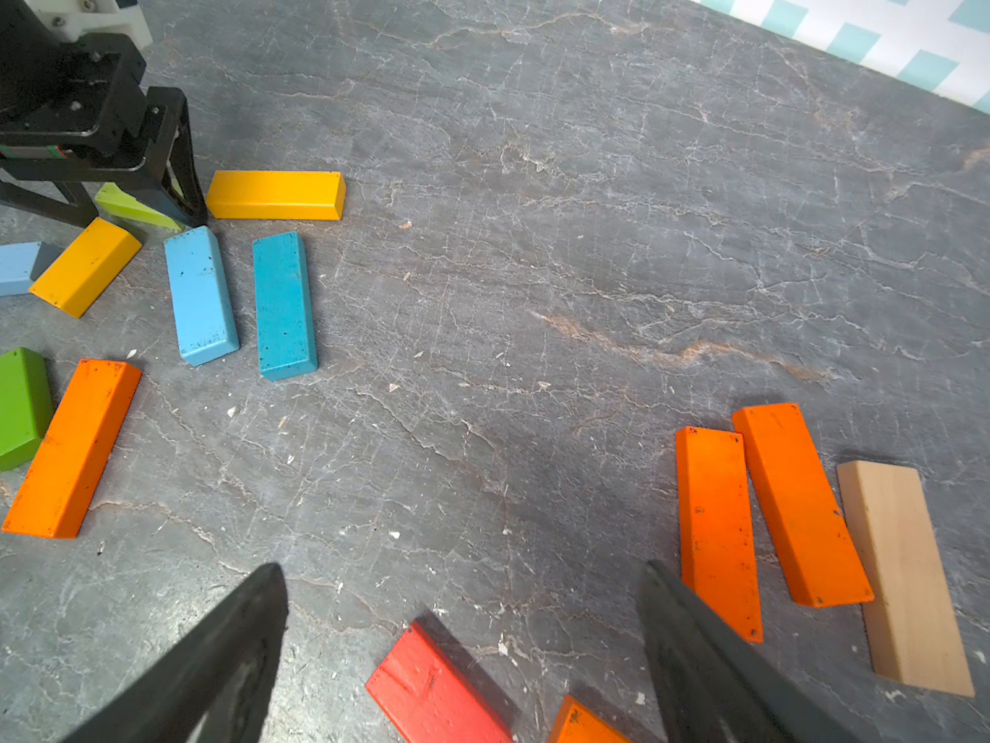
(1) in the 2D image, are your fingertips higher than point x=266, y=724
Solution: yes
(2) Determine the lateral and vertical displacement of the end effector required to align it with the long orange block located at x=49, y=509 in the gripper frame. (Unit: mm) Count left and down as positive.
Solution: 213, 71
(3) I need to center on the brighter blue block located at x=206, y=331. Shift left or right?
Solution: left
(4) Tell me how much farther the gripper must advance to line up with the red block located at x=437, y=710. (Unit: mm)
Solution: 34
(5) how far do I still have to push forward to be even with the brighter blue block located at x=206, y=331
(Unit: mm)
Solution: 167
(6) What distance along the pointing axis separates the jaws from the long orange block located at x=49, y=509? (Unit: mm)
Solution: 94
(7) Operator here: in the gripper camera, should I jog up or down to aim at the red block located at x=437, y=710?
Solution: down
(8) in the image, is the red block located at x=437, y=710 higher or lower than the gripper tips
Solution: lower
